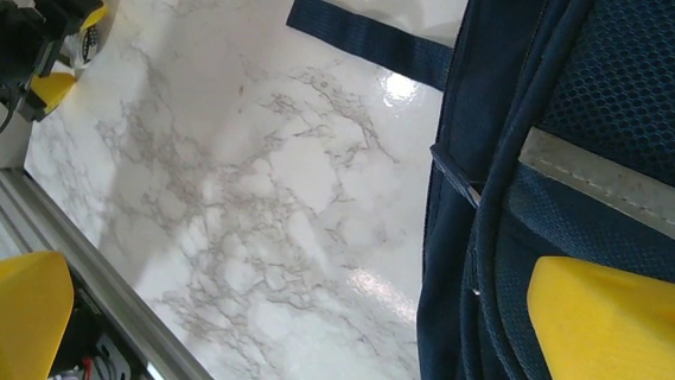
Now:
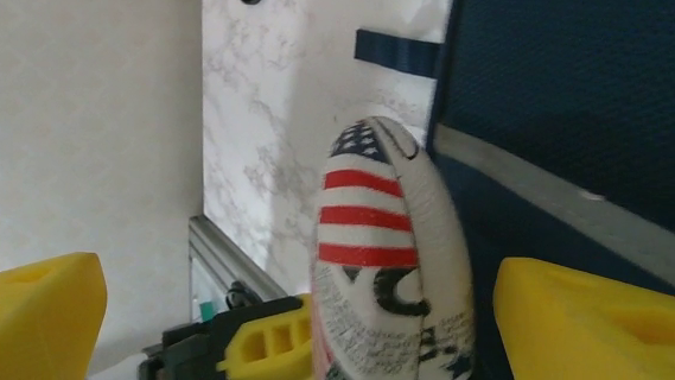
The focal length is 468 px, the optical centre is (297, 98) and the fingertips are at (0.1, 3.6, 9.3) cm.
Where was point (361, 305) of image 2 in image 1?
out of view
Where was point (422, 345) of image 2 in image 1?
out of view
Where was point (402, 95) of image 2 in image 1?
[339, 80]
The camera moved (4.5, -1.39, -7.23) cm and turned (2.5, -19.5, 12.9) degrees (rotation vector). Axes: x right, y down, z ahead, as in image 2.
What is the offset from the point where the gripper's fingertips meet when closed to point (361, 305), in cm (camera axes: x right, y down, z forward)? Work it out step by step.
Same point in image 1: out of view, so can't triangulate
Depth by eye ≈ 8.8 cm
Right of the camera = (x - centre x) * depth / focal length = (361 - 297) * 8.8 / 468 = 1.2 cm
Down from the camera = (y - centre y) * depth / focal length = (305 - 98) * 8.8 / 468 = 3.9 cm
From the fingertips = (right, down, depth) - fingertips = (1.2, 3.9, 8.8) - (0.1, 3.6, 9.3) = (1.1, 0.3, -0.5) cm
Would the fingertips close on that exact spot? yes
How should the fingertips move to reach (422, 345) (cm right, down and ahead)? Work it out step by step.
Same point in image 1: out of view, so can't triangulate
Depth by eye ≈ 8.8 cm
Right of the camera = (x - centre x) * depth / focal length = (422 - 297) * 8.8 / 468 = 2.4 cm
Down from the camera = (y - centre y) * depth / focal length = (345 - 98) * 8.8 / 468 = 4.6 cm
From the fingertips = (right, down, depth) - fingertips = (2.4, 4.6, 8.8) - (0.1, 3.6, 9.3) = (2.3, 1.0, -0.5) cm
Would the fingertips close on that exact spot? maybe
